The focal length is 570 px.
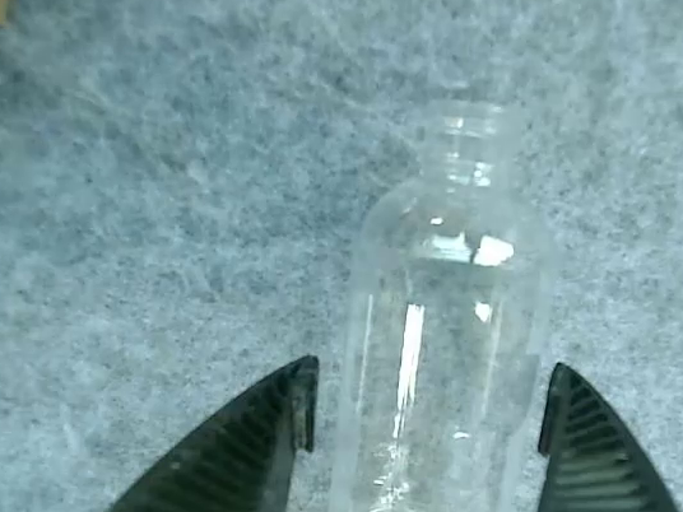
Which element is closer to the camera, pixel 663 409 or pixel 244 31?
pixel 244 31

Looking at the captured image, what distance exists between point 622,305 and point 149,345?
0.378 ft

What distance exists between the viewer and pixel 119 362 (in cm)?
14.0

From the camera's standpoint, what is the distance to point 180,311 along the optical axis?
137 millimetres

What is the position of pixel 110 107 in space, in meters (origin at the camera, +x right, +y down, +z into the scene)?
(-0.048, -0.031, 0.124)

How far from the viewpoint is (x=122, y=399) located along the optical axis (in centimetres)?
14.3

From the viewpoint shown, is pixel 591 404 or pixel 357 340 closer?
pixel 591 404

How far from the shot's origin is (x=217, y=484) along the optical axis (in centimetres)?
8.9

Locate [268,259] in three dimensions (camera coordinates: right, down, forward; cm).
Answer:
(-1.7, 0.1, 13.4)

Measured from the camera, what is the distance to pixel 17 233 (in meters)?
0.131

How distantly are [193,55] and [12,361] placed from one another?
8.3 cm

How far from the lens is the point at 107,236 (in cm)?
13.2

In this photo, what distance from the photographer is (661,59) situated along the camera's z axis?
124 millimetres

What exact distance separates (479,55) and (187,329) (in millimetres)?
91

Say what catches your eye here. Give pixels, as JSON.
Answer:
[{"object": "clear bottle", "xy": [449, 344]}]

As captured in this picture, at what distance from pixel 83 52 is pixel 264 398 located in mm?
79

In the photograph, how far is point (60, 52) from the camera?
4.78 inches
